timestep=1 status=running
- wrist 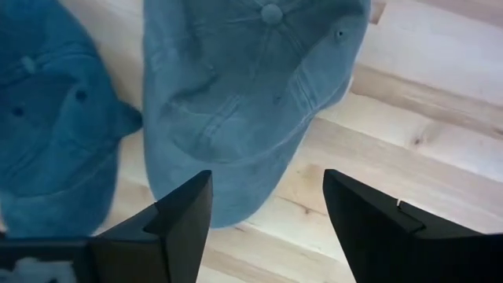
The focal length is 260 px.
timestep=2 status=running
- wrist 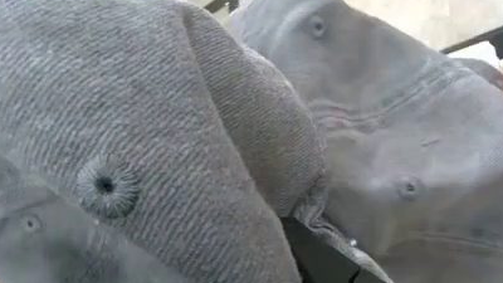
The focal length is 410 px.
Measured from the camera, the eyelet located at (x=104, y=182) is 67mm away.
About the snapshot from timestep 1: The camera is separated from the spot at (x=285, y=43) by 206mm.
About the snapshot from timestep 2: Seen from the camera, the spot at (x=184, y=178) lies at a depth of 68mm.
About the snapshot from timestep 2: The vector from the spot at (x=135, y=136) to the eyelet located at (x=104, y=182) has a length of 9mm.
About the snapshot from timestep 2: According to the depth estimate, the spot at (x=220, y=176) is 71mm from the camera.
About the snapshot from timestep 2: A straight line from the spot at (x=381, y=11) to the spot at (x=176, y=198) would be 1516mm long.
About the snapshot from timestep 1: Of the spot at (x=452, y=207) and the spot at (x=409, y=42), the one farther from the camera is the spot at (x=452, y=207).
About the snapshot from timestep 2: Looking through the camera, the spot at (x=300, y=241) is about 89mm away.
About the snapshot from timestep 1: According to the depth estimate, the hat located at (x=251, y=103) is 207mm from the camera.
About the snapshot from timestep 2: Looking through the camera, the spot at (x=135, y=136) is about 68mm away.
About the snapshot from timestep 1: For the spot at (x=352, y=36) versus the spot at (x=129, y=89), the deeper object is the spot at (x=129, y=89).
